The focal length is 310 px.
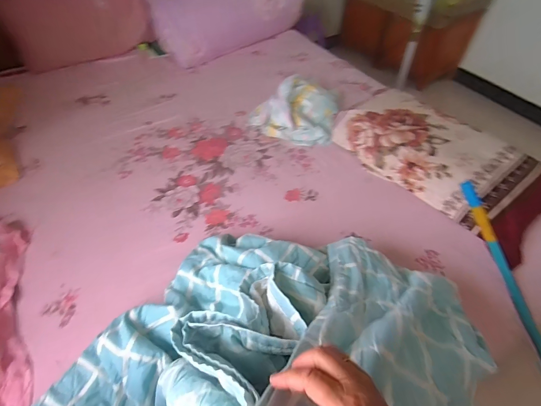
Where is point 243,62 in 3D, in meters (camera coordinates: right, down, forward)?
(-0.128, -0.665, 1.455)

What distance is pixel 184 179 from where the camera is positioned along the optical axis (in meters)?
1.005

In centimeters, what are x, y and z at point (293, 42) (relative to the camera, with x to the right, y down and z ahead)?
(11.6, -80.5, 154.3)

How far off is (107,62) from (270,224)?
126.1 cm

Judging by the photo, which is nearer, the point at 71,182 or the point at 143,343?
the point at 143,343

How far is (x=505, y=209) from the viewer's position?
77.5cm

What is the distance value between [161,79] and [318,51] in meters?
0.757

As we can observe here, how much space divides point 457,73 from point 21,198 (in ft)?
8.463

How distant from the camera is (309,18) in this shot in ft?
6.293

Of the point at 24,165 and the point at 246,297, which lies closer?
the point at 246,297

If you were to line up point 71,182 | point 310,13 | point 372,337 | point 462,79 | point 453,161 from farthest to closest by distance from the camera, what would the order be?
point 462,79 → point 310,13 → point 71,182 → point 453,161 → point 372,337

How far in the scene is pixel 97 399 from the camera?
603 millimetres

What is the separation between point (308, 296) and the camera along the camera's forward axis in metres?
0.535

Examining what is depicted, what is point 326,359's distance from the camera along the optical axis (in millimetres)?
291

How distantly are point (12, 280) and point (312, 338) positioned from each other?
2.633 ft

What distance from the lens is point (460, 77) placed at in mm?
2190

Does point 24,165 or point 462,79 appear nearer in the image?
point 24,165

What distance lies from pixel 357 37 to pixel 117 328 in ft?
7.696

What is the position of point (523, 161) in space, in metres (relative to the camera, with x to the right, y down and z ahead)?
(0.713, -0.117, 0.868)

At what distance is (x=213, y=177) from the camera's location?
3.310ft

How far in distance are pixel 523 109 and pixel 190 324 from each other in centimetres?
247.6

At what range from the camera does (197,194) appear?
38.13 inches

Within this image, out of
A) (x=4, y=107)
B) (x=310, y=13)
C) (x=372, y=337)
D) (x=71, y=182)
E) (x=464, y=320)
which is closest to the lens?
(x=372, y=337)
